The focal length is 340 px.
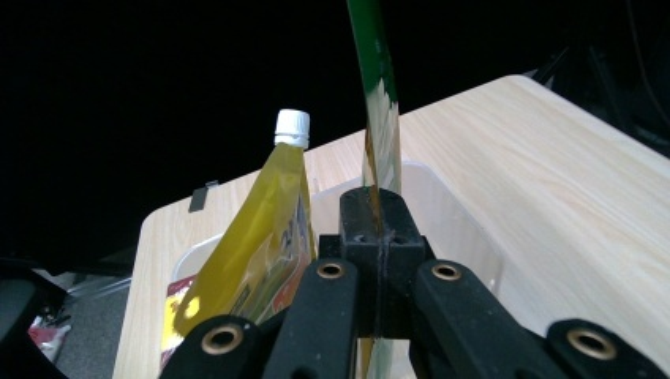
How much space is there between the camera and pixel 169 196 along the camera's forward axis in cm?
104.2

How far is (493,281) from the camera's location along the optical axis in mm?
249

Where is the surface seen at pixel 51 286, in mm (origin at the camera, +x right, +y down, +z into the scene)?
(-1009, 346, 1214)

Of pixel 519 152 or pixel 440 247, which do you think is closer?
pixel 440 247

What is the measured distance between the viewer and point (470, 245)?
0.27 meters

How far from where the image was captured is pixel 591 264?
0.30m

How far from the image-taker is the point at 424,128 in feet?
1.59

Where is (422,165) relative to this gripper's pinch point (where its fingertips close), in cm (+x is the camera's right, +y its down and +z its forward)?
(6.9, -2.8, 19.1)

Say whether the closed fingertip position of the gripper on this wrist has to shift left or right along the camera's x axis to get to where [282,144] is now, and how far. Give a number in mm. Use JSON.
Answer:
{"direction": "left", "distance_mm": 39}

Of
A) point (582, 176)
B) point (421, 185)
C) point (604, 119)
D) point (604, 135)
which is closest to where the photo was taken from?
point (421, 185)

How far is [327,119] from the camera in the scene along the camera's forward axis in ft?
3.23

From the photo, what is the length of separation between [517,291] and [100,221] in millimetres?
1160

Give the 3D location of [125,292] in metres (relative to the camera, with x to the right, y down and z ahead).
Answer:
(-0.762, 0.377, 1.244)

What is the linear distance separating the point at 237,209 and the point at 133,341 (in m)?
0.19

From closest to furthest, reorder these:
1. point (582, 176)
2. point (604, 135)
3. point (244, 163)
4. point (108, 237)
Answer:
point (582, 176) → point (604, 135) → point (244, 163) → point (108, 237)

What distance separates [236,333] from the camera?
2.25 inches

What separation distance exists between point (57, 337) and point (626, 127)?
6.764 feet

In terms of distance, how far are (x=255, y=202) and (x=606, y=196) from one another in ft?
1.17

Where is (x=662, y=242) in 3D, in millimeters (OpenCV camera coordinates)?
(285, 46, 297)

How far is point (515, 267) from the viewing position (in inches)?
12.34

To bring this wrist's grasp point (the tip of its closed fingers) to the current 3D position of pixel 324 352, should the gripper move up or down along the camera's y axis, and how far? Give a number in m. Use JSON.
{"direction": "down", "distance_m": 0.018}

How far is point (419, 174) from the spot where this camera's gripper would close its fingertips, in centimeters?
21.0

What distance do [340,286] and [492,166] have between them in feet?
1.28

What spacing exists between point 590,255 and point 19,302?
571 millimetres

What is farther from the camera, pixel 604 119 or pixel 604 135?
pixel 604 119

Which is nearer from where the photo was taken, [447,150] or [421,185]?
[421,185]

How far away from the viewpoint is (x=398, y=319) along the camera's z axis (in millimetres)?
80
